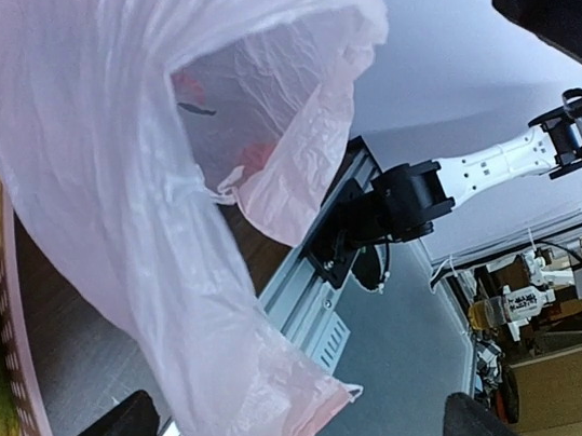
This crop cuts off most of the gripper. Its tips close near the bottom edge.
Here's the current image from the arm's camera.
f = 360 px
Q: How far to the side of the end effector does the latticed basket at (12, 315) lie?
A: Just about 12.6 cm left.
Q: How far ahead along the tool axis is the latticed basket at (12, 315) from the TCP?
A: Approximately 3.2 cm.
